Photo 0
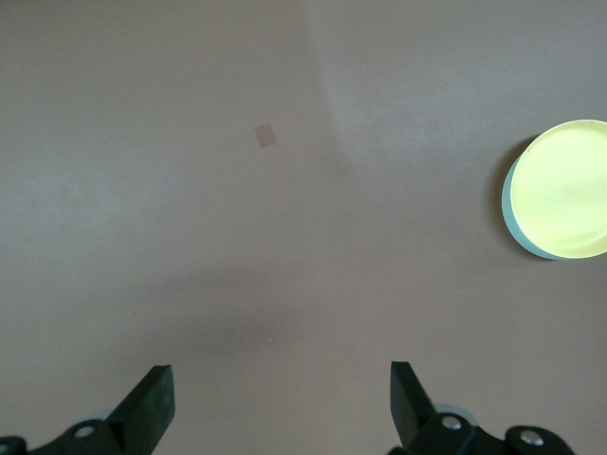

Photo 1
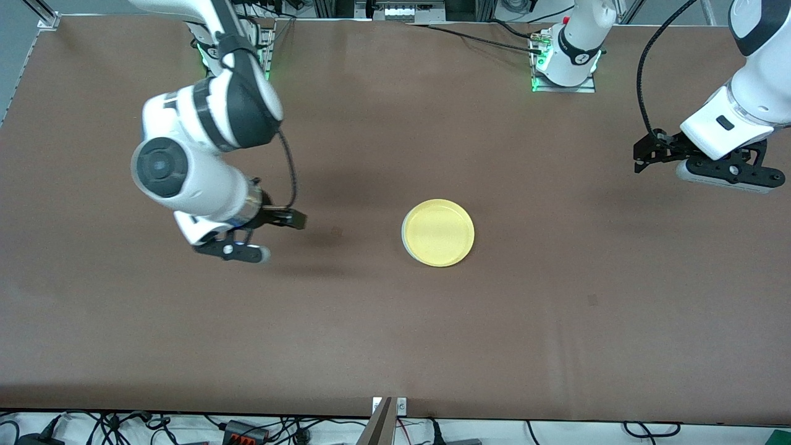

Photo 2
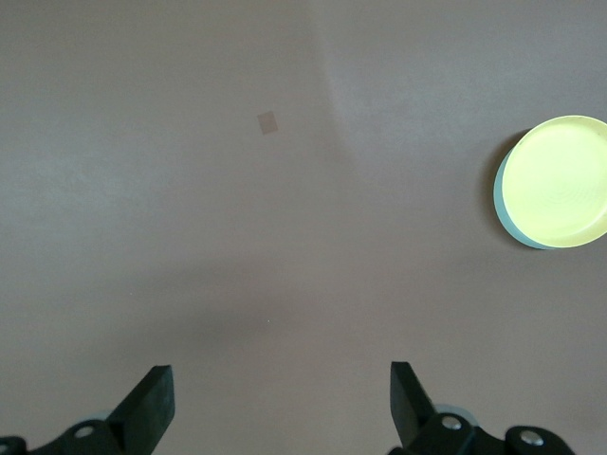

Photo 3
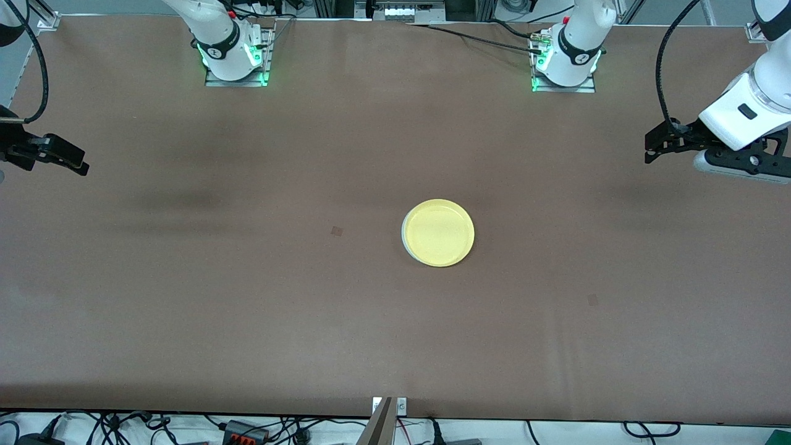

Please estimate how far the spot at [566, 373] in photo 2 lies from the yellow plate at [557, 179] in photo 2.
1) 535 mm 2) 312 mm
2)
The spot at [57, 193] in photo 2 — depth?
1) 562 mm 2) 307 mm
1)
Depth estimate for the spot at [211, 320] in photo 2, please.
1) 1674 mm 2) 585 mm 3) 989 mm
2)
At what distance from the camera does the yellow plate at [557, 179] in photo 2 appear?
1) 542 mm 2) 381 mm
1)
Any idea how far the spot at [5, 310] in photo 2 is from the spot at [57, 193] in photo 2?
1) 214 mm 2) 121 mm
1)
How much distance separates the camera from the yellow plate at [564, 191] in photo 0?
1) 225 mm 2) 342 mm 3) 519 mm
3)
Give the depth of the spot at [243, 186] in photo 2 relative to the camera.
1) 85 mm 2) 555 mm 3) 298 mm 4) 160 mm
2)
